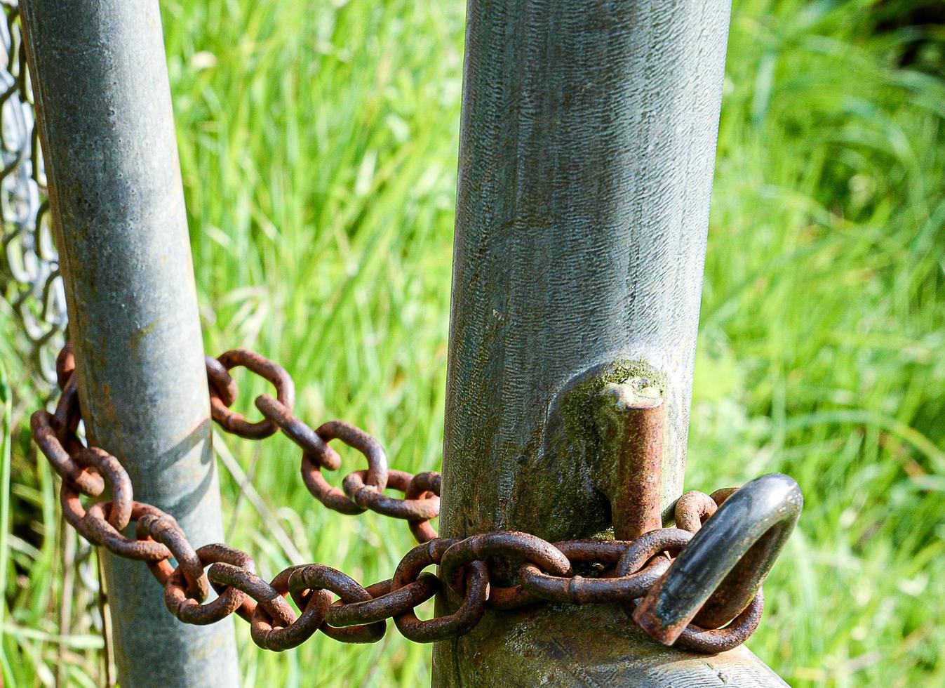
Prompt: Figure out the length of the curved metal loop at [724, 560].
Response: close to 6.5 centimetres

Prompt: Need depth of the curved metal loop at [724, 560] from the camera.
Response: The depth is 43.0 centimetres.

